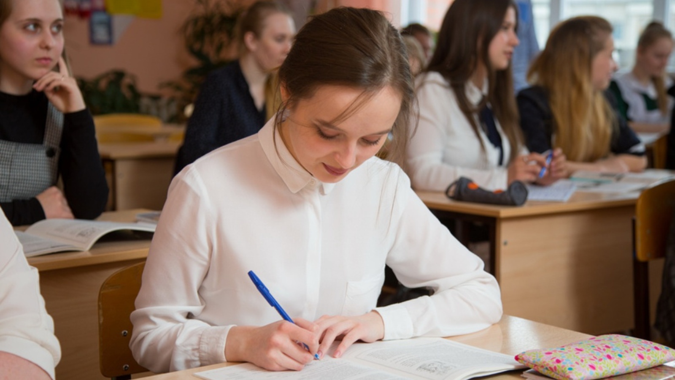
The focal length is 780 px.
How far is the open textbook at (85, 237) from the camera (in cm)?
184.8
